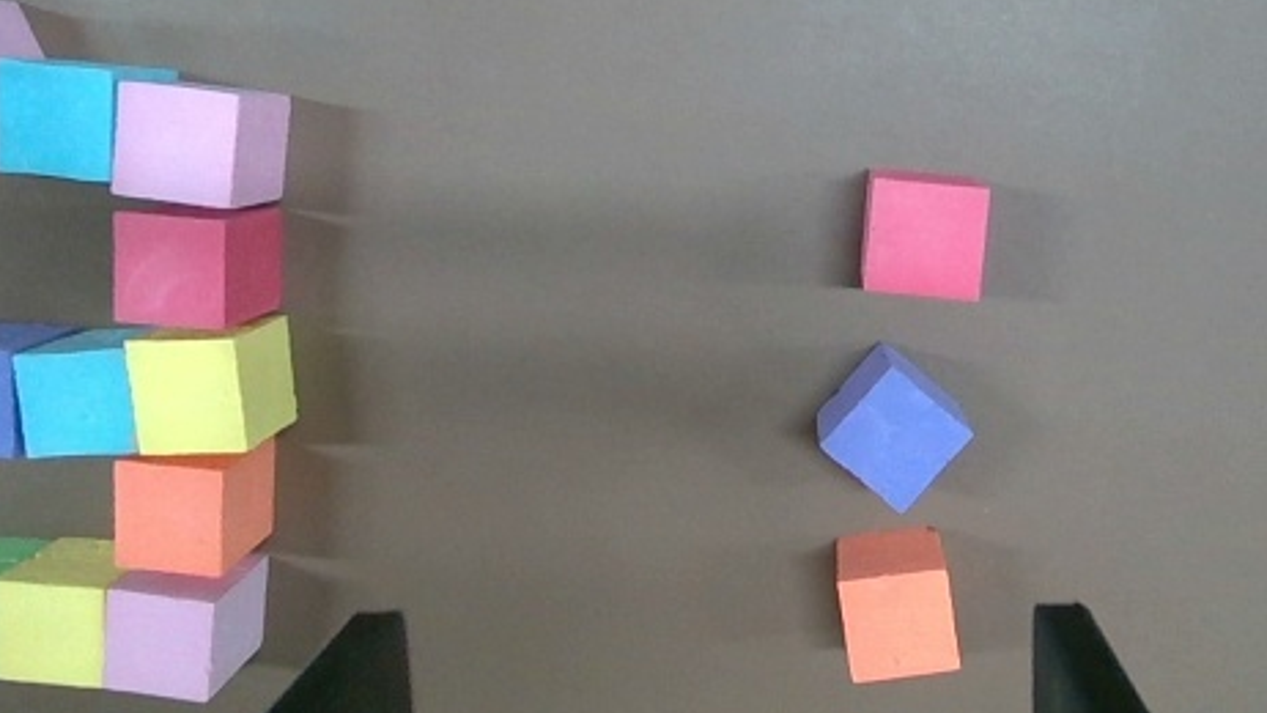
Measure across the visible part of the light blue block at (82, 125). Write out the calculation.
Real size: about 5.9 cm
Opposite edges: (78, 178), (87, 63)
Size in the image = sqrt((87 - 78)^2 + (178 - 63)^2) = 115 px
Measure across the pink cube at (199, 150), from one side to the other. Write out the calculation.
Real size: about 6.0 cm
Opposite edges: (195, 203), (206, 86)
Size in the image = sqrt((206 - 195)^2 + (203 - 86)^2) = 118 px
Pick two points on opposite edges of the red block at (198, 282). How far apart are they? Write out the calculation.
Real size: about 6.2 cm
Opposite edges: (197, 208), (200, 326)
Size in the image = sqrt((200 - 197)^2 + (326 - 208)^2) = 118 px
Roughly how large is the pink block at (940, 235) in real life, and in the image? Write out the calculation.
Real size: about 6.1 cm
Opposite edges: (866, 229), (986, 240)
Size in the image = sqrt((986 - 866)^2 + (240 - 229)^2) = 121 px
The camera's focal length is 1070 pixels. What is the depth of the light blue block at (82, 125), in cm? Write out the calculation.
Distance = focal length * real size / size in the image = 1070 * 5.9 / 115 = 54.9 cm
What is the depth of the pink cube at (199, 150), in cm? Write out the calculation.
Distance = focal length * real size / size in the image = 1070 * 6.0 / 118 = 54.4 cm
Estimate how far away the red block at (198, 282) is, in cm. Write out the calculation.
Distance = focal length * real size / size in the image = 1070 * 6.2 / 118 = 56.2 cm
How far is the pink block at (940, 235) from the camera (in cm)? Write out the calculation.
Distance = focal length * real size / size in the image = 1070 * 6.1 / 121 = 53.9 cm
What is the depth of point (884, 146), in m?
0.59
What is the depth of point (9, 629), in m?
0.58
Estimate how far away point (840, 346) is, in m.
0.61
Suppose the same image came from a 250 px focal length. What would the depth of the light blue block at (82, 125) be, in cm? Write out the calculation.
Distance = focal length * real size / size in the image = 250 * 5.9 / 115 = 12.8 cm
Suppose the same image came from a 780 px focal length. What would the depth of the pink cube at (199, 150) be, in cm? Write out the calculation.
Distance = focal length * real size / size in the image = 780 * 6.0 / 118 = 39.7 cm
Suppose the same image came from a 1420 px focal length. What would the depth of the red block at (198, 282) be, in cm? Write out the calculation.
Distance = focal length * real size / size in the image = 1420 * 6.2 / 118 = 74.6 cm
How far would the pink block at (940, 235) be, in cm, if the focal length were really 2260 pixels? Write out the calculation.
Distance = focal length * real size / size in the image = 2260 * 6.1 / 121 = 113.9 cm
